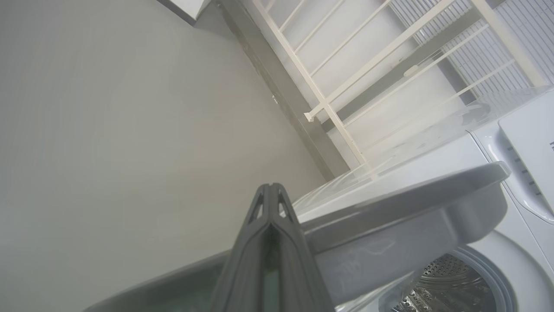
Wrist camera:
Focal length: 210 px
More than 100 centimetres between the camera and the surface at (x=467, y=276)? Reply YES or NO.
NO.

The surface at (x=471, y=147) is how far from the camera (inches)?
13.7 inches.

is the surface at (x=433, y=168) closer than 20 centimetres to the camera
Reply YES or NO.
NO.

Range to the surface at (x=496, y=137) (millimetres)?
340 millimetres.

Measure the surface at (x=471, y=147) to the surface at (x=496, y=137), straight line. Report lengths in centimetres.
4.4 centimetres.

